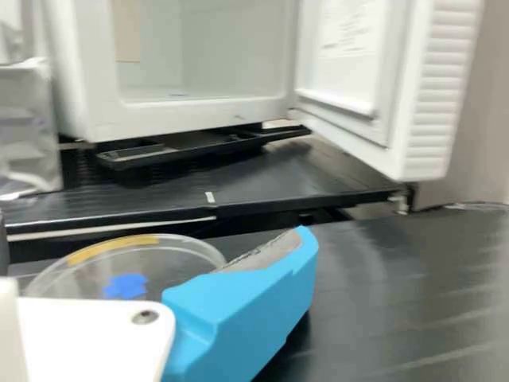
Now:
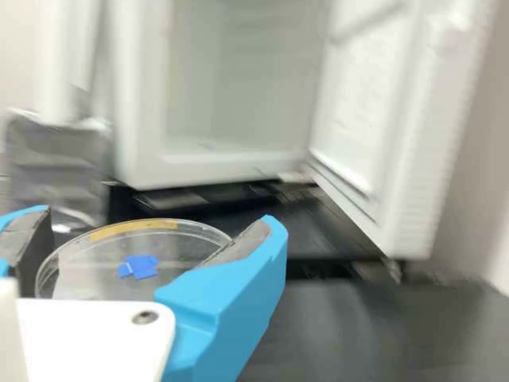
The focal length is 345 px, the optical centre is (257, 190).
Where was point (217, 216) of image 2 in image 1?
[197, 171]
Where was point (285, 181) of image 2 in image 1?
[271, 128]
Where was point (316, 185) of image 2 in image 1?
[306, 130]
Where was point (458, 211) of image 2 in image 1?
[470, 133]
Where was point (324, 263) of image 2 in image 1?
[323, 206]
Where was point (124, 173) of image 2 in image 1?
[77, 126]
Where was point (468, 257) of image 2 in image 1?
[485, 182]
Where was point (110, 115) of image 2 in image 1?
[53, 59]
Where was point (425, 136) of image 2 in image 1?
[439, 22]
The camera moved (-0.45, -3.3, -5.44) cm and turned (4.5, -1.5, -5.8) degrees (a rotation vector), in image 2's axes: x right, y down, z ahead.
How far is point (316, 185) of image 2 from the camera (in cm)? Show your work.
Match in image 1: (306, 130)
Lens distortion: small
With the camera's turn undone = (306, 130) rotated by (-4.5, 1.5, 5.8) degrees = (319, 163)
Disparity in y = 163 - 185 = -22 px
Pixels from centre = 163 - 190 = -27 px
Depth = (focal length × move down - pixels from centre × move ahead) / disparity = (345 × (-3.3) - (-27) × (-5.44)) / (-22) = (-1138.5 - 146.88) / (-22) = -1285.38 / (-22) = 58.4 cm
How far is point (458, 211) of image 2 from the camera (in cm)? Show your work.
Match in image 1: (470, 133)
Lens distortion: small
With the camera's turn undone = (470, 133) rotated by (-4.5, 1.5, 5.8) degrees = (484, 182)
Disparity in y = 182 - 211 = -29 px
Pixels from centre = 182 - 190 = -8 px
Depth = (focal length × move down - pixels from centre × move ahead) / disparity = (345 × (-3.3) - (-8) × (-5.44)) / (-29) = (-1138.5 - 43.52) / (-29) = -1182.02 / (-29) = 40.8 cm
